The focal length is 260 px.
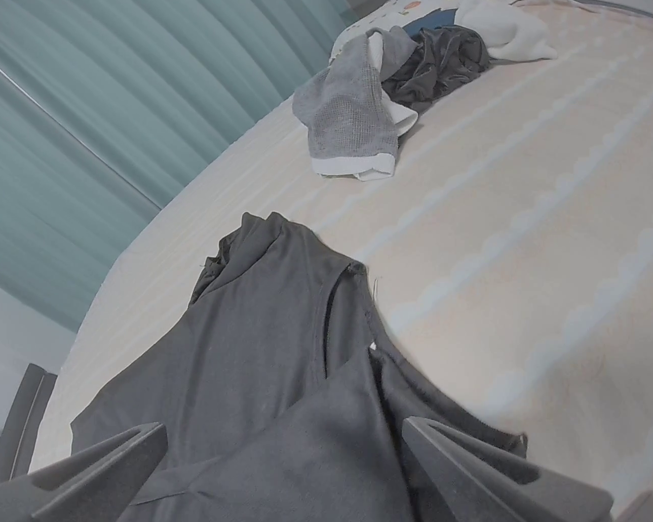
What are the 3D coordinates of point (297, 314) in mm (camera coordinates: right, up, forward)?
(-24, -46, 224)

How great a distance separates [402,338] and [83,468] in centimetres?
17.5

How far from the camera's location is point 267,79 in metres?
1.22

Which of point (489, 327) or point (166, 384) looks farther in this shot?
point (166, 384)

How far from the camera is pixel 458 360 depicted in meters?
0.14

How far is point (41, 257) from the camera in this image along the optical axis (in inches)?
48.38

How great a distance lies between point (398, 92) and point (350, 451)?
396mm

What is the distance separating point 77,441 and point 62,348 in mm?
2252

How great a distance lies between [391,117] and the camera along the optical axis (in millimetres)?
307

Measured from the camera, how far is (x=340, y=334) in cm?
18.5

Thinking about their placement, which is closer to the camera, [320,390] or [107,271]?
[320,390]

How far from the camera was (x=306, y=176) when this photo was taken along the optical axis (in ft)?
1.33

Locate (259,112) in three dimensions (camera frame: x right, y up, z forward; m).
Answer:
(-0.333, 0.811, 1.300)

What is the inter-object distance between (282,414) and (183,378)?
16.1 cm

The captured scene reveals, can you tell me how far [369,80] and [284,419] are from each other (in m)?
0.34

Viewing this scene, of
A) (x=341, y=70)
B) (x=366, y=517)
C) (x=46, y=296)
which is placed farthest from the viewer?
(x=46, y=296)

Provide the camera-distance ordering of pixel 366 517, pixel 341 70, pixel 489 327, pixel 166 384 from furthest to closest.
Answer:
1. pixel 341 70
2. pixel 166 384
3. pixel 489 327
4. pixel 366 517

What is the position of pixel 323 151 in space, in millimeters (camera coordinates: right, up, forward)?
(0, 148, 348)

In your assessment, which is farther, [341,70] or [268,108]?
[268,108]

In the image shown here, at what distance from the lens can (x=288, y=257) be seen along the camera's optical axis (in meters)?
0.28

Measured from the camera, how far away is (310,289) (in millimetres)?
227

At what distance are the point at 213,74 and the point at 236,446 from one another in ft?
5.05

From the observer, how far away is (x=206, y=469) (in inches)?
5.86
